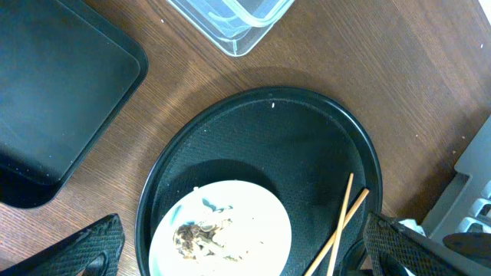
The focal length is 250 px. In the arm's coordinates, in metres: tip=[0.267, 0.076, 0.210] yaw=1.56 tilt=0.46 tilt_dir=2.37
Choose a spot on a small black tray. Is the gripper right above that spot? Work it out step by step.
Small black tray: at (277, 138)
Going straight down, the gripper lands at: (187, 144)
Gap right in the image ≈ 0.120 m
Gap up in the image ≈ 0.003 m
Image right, in the arm's axes = (cos(yaw), sin(yaw)) = (cos(1.56), sin(1.56)) = (0.011, 1.000)
Image up, in the arm's axes = (-sin(yaw), cos(yaw)) = (-1.000, 0.011)
Move = gap right × image right + gap up × image up = 0.120 × (0.011, 1.000) + 0.003 × (-1.000, 0.011) = (-0.002, 0.120) m
Goal = tip + move = (0.267, 0.076) + (-0.002, 0.120) = (0.265, 0.196) m
Length of the move = √((-0.002)² + 0.120²) = 0.120 m
Lined up (within 0.02 m)? 0.120 ≥ 0.02, so no
